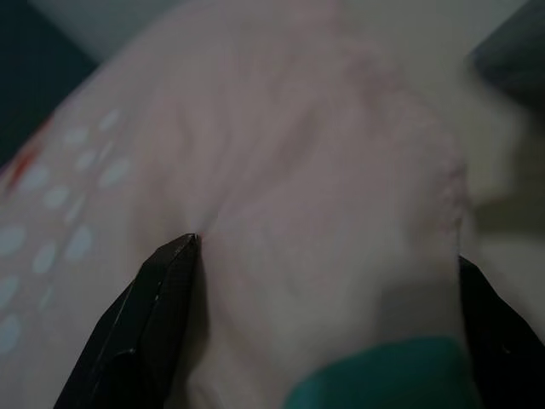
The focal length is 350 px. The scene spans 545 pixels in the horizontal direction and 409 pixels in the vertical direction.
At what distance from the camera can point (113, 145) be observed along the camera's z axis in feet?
0.52

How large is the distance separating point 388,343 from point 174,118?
119 mm

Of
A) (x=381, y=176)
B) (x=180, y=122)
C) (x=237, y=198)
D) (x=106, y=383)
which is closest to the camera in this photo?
(x=106, y=383)

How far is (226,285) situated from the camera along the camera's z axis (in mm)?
95

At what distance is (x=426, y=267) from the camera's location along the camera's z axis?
0.242 ft

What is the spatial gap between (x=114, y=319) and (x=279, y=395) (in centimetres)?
3.9

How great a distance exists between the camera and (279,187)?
0.10 m

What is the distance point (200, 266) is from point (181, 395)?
1.35 inches

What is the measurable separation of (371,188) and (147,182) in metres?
0.09

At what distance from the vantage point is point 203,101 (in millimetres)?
144

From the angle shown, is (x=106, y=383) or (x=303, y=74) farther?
(x=303, y=74)

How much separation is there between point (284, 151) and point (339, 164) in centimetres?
2.0

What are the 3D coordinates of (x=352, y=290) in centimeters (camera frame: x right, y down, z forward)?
(1.8, 1.9, 7.6)

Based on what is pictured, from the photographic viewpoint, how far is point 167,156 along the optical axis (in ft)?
0.44

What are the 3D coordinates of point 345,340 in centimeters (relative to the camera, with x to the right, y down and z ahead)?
(1.6, 2.8, 7.2)

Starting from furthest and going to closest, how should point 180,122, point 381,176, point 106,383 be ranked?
point 180,122, point 381,176, point 106,383

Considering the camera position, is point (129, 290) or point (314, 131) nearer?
point (129, 290)

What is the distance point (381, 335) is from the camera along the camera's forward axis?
0.230 ft

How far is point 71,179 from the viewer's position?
16.2 cm

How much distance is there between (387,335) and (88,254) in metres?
0.13

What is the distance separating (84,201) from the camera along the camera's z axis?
141 mm

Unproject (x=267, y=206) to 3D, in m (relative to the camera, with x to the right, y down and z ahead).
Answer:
(-0.001, 0.000, 0.101)
